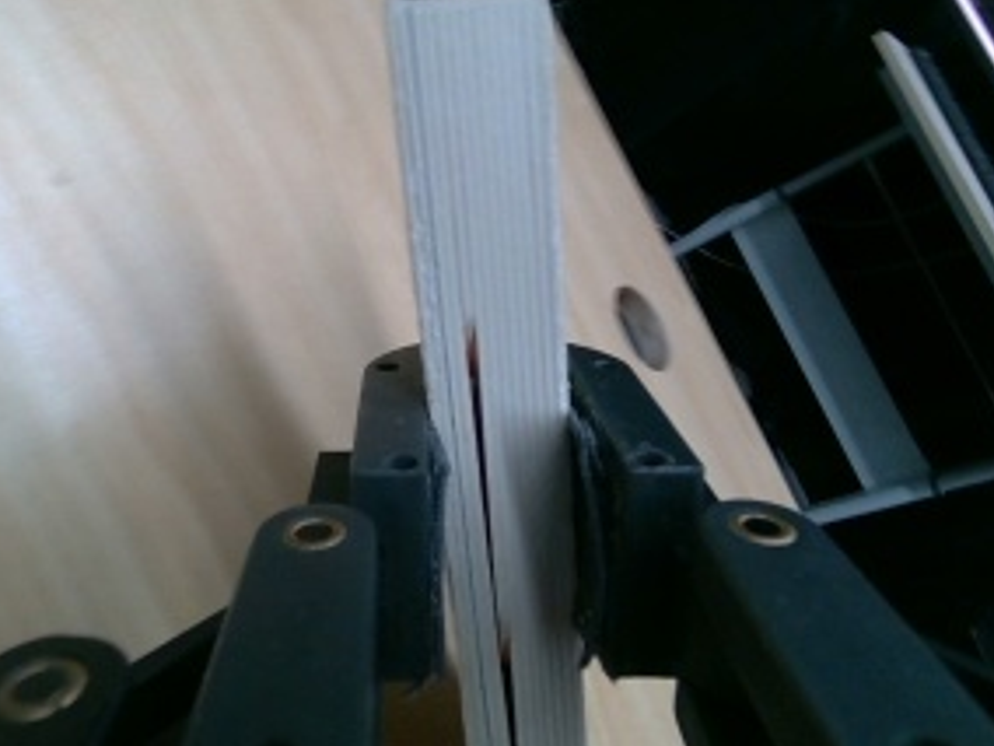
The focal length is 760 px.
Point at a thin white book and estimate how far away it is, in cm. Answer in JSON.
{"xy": [470, 29], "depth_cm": 7.2}
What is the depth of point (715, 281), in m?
1.988
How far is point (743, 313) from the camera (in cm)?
197.1
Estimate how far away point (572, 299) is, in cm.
36.1
